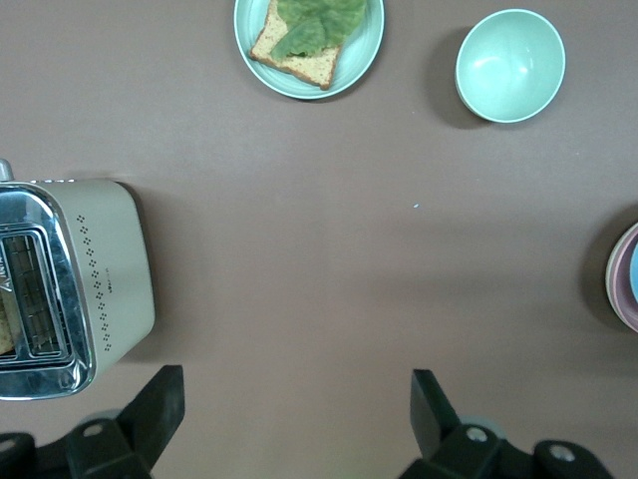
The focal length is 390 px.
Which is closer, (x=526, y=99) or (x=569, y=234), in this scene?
(x=526, y=99)

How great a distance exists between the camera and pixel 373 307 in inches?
23.52

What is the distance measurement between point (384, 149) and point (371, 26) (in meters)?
0.164

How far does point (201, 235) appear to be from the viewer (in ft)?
1.928

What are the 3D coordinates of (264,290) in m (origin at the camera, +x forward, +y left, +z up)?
(0.599, 0.089, -0.073)

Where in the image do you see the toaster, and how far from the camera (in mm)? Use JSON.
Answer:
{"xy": [91, 283], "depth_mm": 445}

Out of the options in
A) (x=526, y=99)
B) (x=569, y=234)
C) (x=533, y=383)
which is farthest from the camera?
(x=533, y=383)

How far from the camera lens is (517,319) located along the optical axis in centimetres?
59.2

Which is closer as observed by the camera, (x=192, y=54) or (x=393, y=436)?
(x=192, y=54)

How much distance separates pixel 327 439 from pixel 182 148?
1.699ft

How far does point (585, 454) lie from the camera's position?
9.6 cm

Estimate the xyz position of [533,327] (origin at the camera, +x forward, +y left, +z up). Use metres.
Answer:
(0.593, -0.327, -0.130)

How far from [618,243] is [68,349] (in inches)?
28.58

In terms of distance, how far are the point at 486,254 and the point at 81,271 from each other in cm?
53.8

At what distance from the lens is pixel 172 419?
142mm

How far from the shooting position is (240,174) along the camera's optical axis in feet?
1.867

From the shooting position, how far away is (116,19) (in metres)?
0.537

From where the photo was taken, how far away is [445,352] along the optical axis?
0.606m
